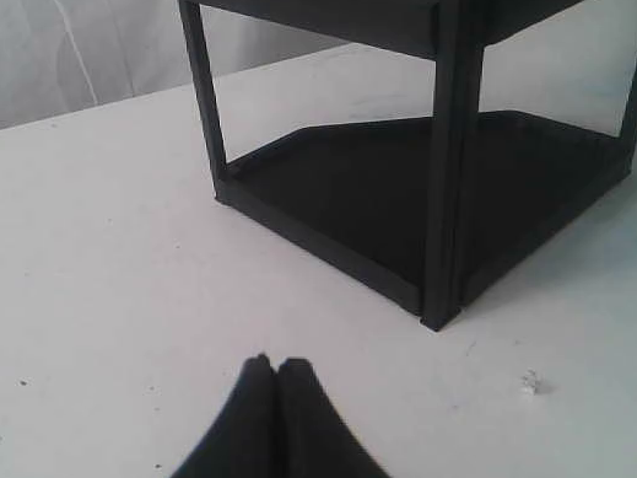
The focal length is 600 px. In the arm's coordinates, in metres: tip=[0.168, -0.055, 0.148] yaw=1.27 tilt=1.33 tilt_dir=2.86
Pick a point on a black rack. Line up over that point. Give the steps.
Black rack: at (442, 218)
Going straight down, the gripper lands: below the picture
Offset right in the picture ≈ 0.079 m
Offset up in the picture ≈ 0.170 m
Picture right, in the arm's axes = (cos(yaw), sin(yaw)) = (cos(1.27), sin(1.27)) = (0.296, 0.955)
Picture up, in the arm's axes = (-sin(yaw), cos(yaw)) = (-0.955, 0.296)
Move = offset right · picture right + offset up · picture up = 0.079 · (0.296, 0.955) + 0.170 · (-0.955, 0.296) = (-0.139, 0.126) m
Target = tip + move = (0.168, -0.055) + (-0.139, 0.126) = (0.029, 0.071) m
Length of the move = √((-0.139)² + 0.126²) = 0.188 m
Lined up already (within 0.02 m)? 0.188 ≥ 0.02, so no
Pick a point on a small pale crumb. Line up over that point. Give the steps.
Small pale crumb: at (530, 385)
Going straight down, the gripper lands: below the picture
Offset right in the picture ≈ 0.117 m
Offset up in the picture ≈ 0.125 m
Picture right, in the arm's axes = (cos(yaw), sin(yaw)) = (cos(1.27), sin(1.27)) = (0.296, 0.955)
Picture up, in the arm's axes = (-sin(yaw), cos(yaw)) = (-0.955, 0.296)
Move = offset right · picture right + offset up · picture up = 0.117 · (0.296, 0.955) + 0.125 · (-0.955, 0.296) = (-0.085, 0.149) m
Target = tip + move = (0.168, -0.055) + (-0.085, 0.149) = (0.083, 0.094) m
Length of the move = √((-0.085)² + 0.149²) = 0.172 m
Lined up already (within 0.02 m)? 0.172 ≥ 0.02, so no
